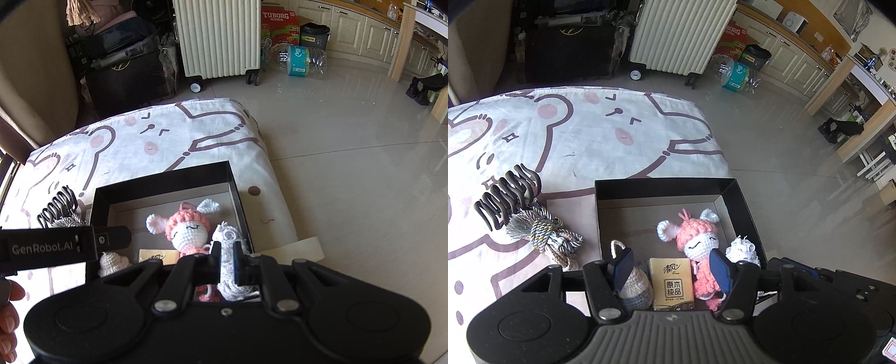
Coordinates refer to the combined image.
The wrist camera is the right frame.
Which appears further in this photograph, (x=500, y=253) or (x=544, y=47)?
(x=544, y=47)

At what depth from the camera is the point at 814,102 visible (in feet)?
4.42

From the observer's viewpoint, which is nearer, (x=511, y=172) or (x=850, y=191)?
(x=511, y=172)

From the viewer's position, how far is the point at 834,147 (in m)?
1.30

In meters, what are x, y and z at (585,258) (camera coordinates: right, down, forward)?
(-0.108, 0.067, 0.241)

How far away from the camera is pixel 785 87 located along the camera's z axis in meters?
1.45

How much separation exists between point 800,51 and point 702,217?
5.899 ft

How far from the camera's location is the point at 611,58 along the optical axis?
2.075ft

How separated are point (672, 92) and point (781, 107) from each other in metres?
0.88

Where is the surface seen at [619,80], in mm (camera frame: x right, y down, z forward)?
(-215, -512, 734)

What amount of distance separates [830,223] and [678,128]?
0.84m

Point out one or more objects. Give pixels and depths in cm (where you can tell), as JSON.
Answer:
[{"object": "pink crochet bunny doll", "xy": [697, 238], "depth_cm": 25.2}, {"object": "white radiator", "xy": [680, 36], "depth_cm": 63.3}, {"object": "tissue pack", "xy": [672, 283], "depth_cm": 23.4}, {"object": "cream crochet bell", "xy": [636, 286], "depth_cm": 19.6}, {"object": "white lace roll", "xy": [742, 251]}, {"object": "black open box", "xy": [663, 185], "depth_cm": 26.7}]

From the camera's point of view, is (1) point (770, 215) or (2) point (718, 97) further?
(2) point (718, 97)

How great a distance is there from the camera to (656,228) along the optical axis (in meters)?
0.29

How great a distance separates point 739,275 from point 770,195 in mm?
678

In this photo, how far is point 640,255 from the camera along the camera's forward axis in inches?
10.45

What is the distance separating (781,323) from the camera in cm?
5.1

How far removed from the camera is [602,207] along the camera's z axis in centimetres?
27.3
